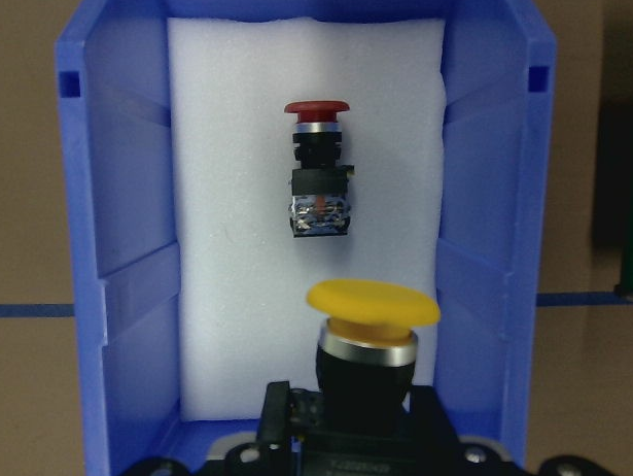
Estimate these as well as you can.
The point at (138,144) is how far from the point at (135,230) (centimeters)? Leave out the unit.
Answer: 4.5
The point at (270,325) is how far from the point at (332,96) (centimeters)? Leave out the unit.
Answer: 15.4
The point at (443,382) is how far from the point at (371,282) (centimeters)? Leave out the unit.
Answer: 17.7
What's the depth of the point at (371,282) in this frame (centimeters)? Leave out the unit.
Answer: 15.7
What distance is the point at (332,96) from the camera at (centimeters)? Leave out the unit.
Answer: 29.9
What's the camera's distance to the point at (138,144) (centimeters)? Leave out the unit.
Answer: 25.2
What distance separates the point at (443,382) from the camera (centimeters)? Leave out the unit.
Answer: 30.4
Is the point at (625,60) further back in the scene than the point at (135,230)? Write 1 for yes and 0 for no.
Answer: 1
